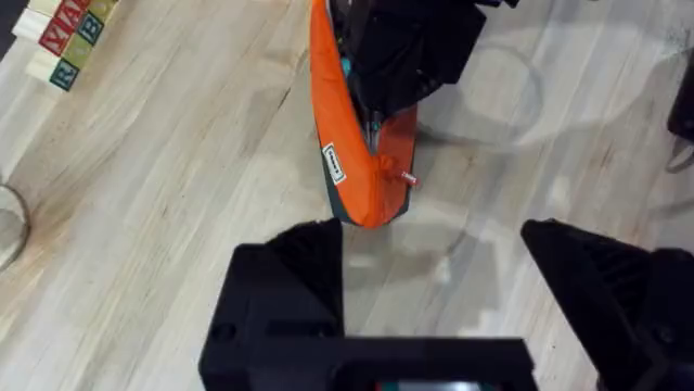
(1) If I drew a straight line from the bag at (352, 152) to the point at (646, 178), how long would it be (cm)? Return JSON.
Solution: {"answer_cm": 31.6}
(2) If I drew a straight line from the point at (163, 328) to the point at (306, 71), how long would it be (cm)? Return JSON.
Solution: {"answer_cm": 30.8}
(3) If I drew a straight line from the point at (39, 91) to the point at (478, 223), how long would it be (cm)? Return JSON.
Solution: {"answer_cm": 50.4}
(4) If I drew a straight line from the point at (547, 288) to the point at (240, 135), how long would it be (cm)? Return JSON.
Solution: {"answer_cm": 35.3}
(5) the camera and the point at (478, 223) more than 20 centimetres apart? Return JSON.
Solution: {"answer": true}
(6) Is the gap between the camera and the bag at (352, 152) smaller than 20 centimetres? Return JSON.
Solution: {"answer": false}
